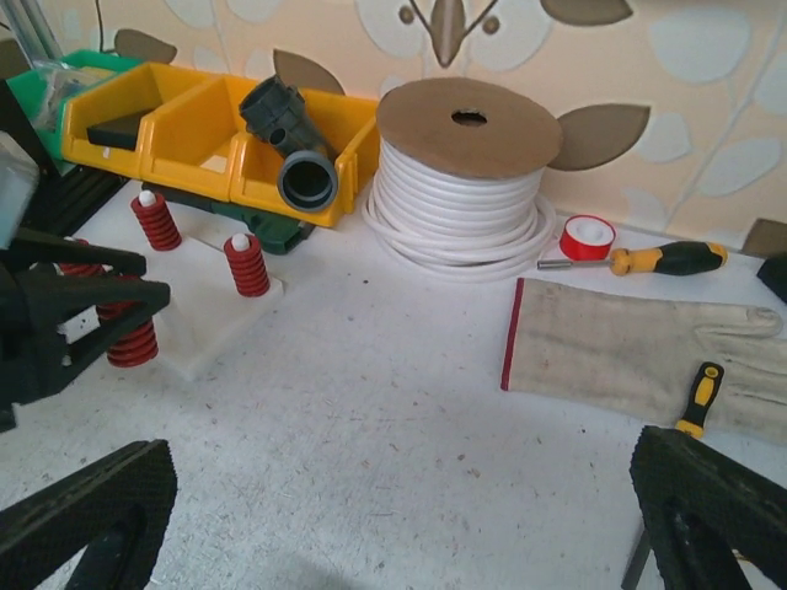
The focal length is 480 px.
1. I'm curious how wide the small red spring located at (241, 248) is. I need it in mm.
Somewhere near 27 mm.
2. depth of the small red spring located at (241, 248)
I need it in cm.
The depth is 39.4 cm.
